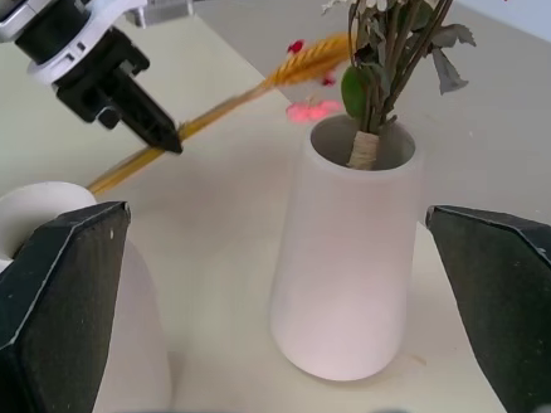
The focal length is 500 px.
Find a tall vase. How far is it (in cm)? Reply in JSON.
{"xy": [339, 302], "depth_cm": 24.2}
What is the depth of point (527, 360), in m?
0.072
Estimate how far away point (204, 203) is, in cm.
40.0
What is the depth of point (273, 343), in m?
0.299
